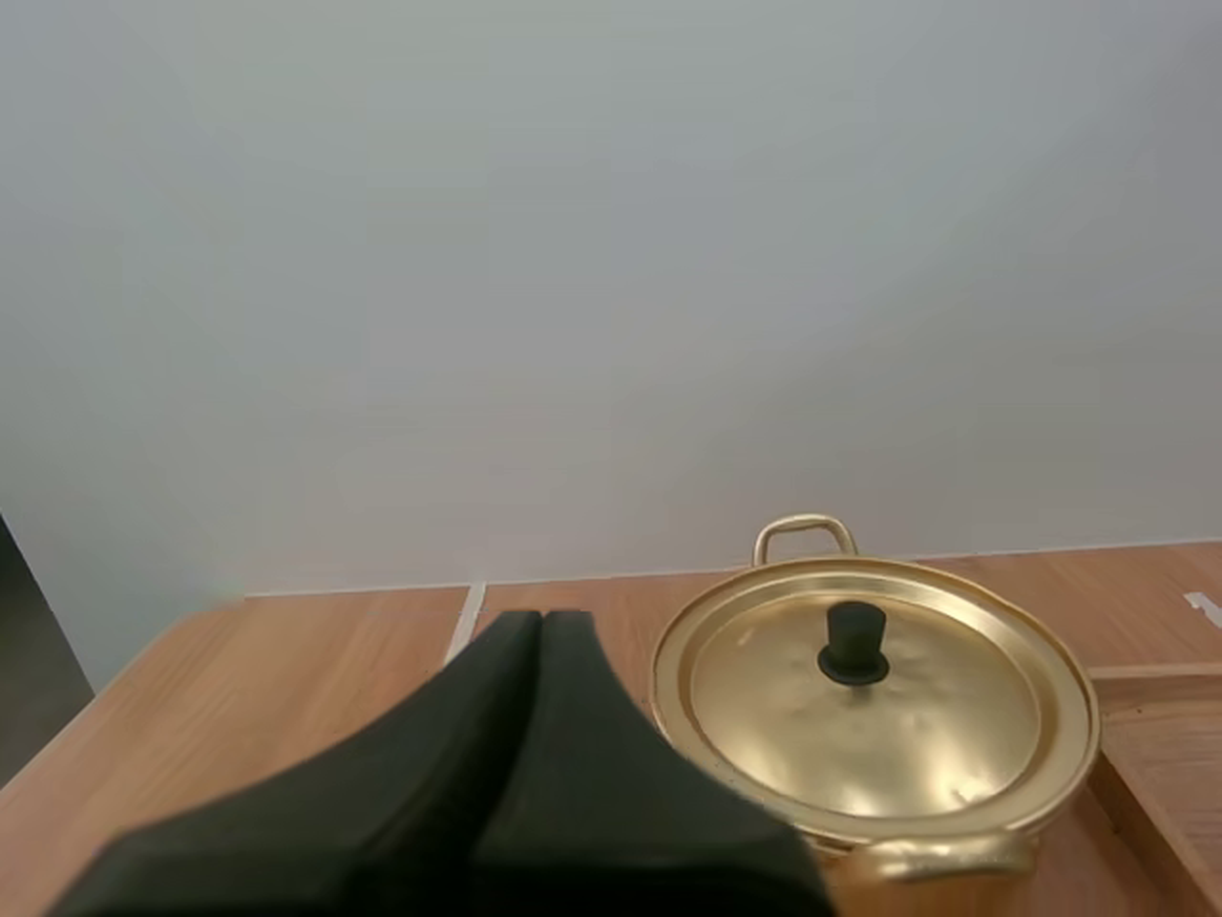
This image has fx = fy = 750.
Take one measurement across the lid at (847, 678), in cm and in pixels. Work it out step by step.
Actual size ≈ 16.8 cm
Endpoints: (711, 590), (1051, 812)
Size in the image = √((1051 - 711)² + (812 - 590)²) = 406 px
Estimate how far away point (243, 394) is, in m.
0.482
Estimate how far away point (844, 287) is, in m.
0.441
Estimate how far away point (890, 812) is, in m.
0.243
